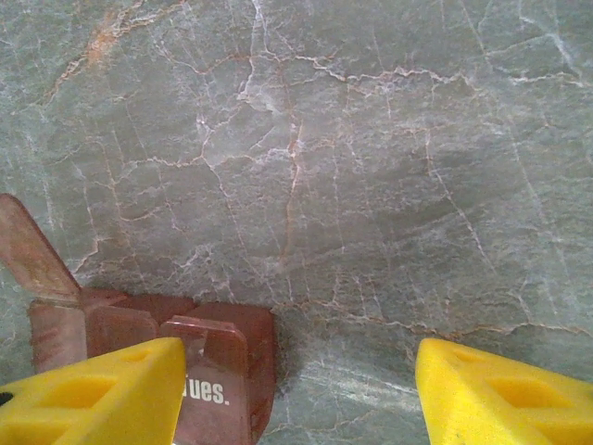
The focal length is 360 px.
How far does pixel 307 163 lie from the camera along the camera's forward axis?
0.109m

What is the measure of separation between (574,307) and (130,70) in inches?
6.04

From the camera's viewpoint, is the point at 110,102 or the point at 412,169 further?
the point at 110,102

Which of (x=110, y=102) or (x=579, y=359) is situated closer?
(x=579, y=359)

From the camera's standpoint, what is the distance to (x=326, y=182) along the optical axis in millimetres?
108

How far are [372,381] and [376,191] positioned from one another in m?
0.057

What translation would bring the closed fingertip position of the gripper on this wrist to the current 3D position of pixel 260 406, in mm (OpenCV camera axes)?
(-12, 19, 12)

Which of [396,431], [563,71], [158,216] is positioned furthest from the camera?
[158,216]

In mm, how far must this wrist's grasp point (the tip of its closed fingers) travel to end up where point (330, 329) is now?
20

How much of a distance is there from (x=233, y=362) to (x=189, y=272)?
0.041 metres

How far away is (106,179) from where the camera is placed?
0.135 metres

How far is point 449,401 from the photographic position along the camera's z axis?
2.94 inches

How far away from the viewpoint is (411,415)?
0.105m

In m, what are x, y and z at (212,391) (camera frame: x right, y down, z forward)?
(-0.024, 0.048, 0.100)

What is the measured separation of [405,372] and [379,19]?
10.0 centimetres

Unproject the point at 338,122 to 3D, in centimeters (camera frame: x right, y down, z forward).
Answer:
(1.1, -2.8, 10.5)

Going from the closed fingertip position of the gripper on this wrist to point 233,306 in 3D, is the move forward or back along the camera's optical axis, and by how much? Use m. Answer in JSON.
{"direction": "forward", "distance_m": 0.022}

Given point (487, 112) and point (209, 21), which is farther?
point (209, 21)

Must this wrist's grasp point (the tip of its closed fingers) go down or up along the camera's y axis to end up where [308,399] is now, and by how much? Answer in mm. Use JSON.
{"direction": "down", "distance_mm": 22}

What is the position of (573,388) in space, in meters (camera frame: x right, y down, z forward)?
(0.050, 0.031, 0.066)

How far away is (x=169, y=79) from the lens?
0.122m

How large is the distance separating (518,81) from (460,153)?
22mm

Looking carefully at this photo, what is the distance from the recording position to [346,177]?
105 mm

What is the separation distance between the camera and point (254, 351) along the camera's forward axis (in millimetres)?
100

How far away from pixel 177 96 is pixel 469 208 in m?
0.098

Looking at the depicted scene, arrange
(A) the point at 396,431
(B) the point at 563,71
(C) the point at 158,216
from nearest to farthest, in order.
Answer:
1. (B) the point at 563,71
2. (A) the point at 396,431
3. (C) the point at 158,216

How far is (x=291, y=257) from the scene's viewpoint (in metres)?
0.113
